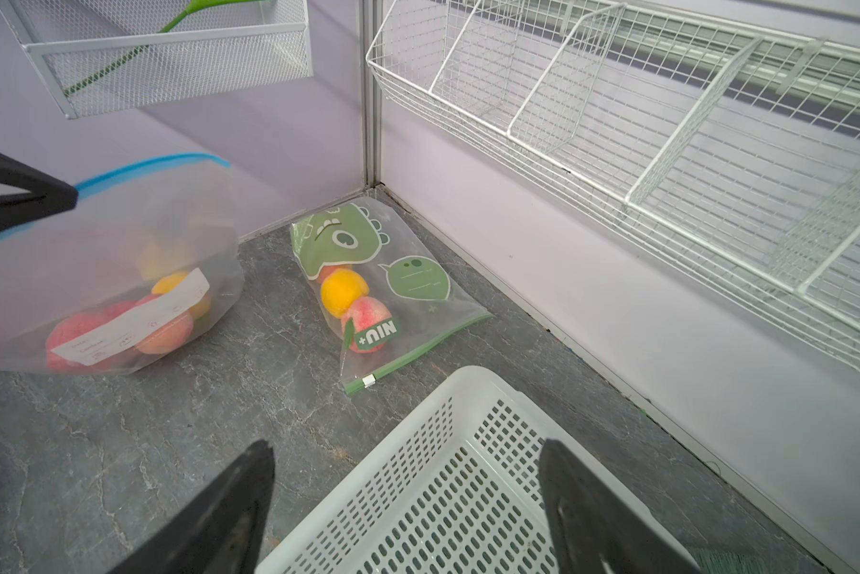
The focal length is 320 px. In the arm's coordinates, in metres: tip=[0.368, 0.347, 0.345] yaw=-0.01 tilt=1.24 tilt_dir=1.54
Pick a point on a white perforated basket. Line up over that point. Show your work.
White perforated basket: pixel (437, 505)
Where the gripper would land: (383, 572)
Offset right in the image ≈ 0.058 m
Offset up in the image ≈ 0.055 m
Image right, in the arm's axes = (cos(yaw), sin(yaw)) = (cos(-0.01), sin(-0.01)) = (1.000, -0.010)
Image up, in the arm's axes = (-sin(yaw), cos(yaw)) = (0.010, 1.000)
Move = offset right × image right + offset up × image up = 0.058 × (1.000, -0.010) + 0.055 × (0.010, 1.000) = (0.059, 0.054) m
Target = tip + move = (0.368, 0.347) + (0.059, 0.054) = (0.427, 0.401) m
Length of the move = √(0.059² + 0.054²) = 0.080 m
Lined up to begin with (within 0.02 m)? 0.080 ≥ 0.02, so no
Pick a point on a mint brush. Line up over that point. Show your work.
Mint brush: pixel (97, 76)
Where the gripper would land: (383, 572)
Offset right in the image ≈ -0.300 m
Offset up in the image ≈ 0.311 m
Image right, in the arm's axes = (cos(yaw), sin(yaw)) = (cos(-0.01), sin(-0.01)) = (1.000, -0.010)
Image up, in the arm's axes = (-sin(yaw), cos(yaw)) = (0.010, 1.000)
Move = offset right × image right + offset up × image up = -0.300 × (1.000, -0.010) + 0.311 × (0.010, 1.000) = (-0.297, 0.314) m
Target = tip + move = (0.368, 0.347) + (-0.297, 0.314) = (0.071, 0.661) m
Length of the move = √((-0.297)² + 0.314²) = 0.432 m
Lined up to begin with (within 0.02 m)? 0.432 ≥ 0.02, so no
